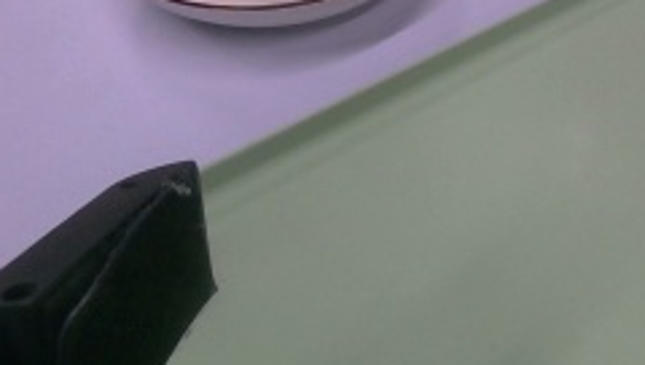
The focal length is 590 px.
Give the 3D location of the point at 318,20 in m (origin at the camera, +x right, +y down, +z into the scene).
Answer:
(-0.001, -0.084, 0.299)

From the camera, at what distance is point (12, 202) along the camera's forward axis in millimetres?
261

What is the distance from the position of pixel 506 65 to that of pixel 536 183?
7.3 cm

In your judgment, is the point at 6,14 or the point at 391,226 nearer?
the point at 391,226

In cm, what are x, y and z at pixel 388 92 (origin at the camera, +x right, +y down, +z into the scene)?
(3.1, -4.1, 26.4)

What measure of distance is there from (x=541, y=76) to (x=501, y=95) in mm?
25

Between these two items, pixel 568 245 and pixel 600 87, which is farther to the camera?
pixel 600 87

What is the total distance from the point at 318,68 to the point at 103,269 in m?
0.236

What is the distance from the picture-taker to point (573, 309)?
0.640ft

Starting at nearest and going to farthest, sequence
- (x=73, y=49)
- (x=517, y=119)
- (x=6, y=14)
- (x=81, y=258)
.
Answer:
(x=81, y=258)
(x=517, y=119)
(x=73, y=49)
(x=6, y=14)

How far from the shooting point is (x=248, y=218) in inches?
9.29

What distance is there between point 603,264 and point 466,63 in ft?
0.391

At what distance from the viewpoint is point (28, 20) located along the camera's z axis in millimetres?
345

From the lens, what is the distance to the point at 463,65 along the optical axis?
0.275m

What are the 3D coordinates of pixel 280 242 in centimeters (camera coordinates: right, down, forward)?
(-1.5, 2.3, 22.7)

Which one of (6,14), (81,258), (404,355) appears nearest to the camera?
(81,258)

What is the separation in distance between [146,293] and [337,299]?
13.7 centimetres

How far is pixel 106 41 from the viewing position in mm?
326

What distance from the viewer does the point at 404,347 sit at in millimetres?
196

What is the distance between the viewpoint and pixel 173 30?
1.071ft

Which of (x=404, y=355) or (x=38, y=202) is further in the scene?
(x=38, y=202)

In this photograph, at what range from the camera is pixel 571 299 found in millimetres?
197
